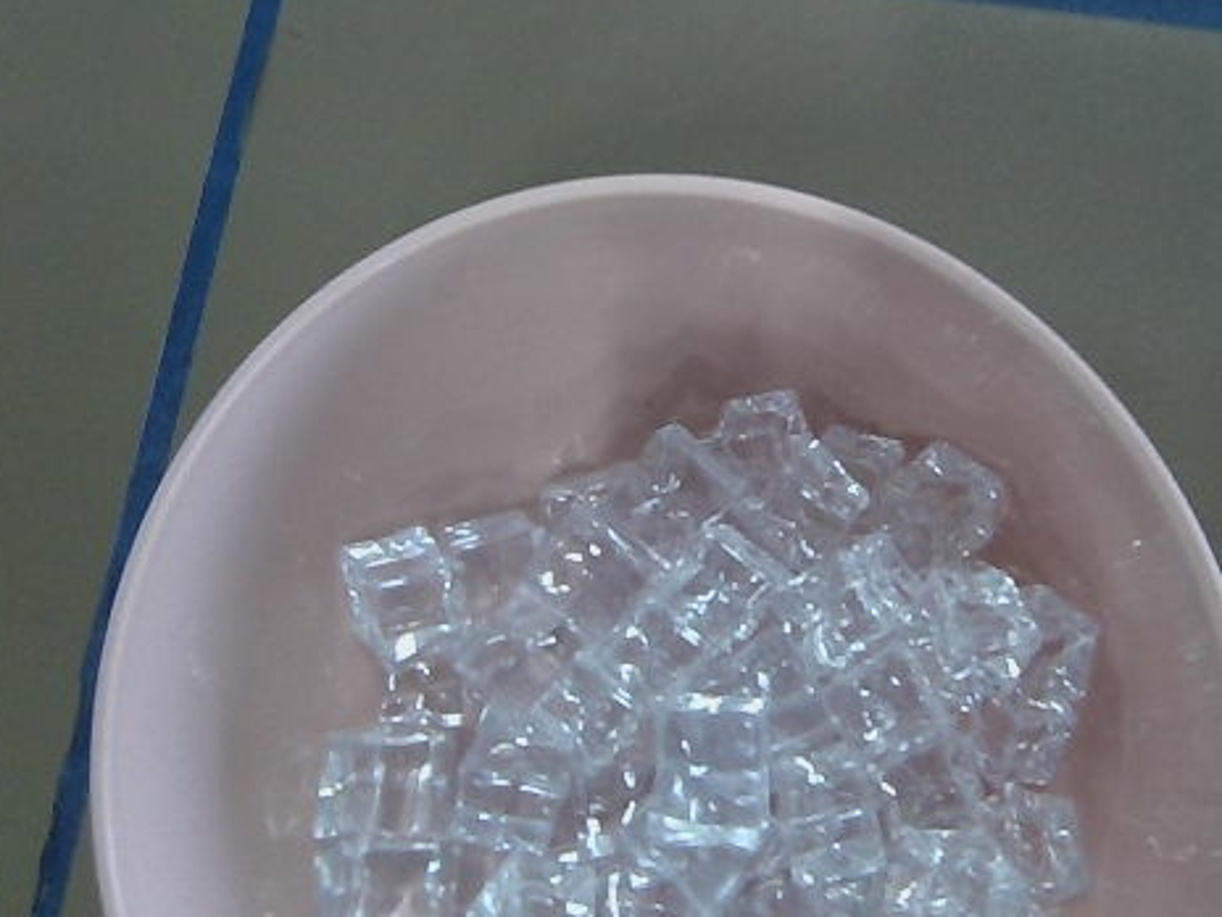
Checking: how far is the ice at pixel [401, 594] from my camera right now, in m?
0.272 meters
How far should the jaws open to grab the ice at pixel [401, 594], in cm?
2.3 centimeters
